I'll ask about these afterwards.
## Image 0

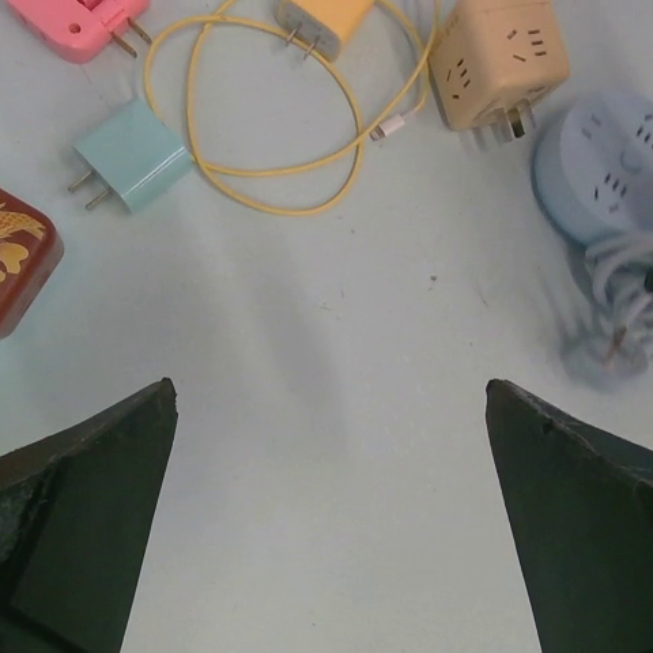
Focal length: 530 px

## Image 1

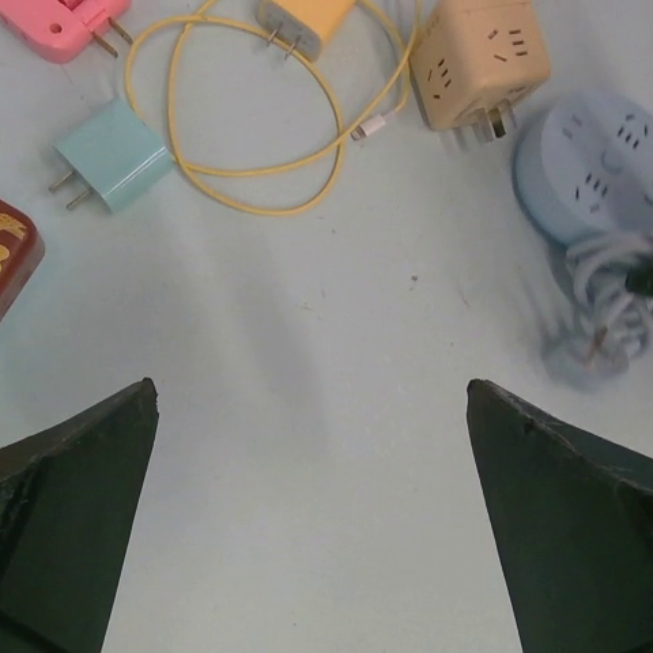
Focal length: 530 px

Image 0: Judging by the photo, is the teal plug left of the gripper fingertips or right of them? left
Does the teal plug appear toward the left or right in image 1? left
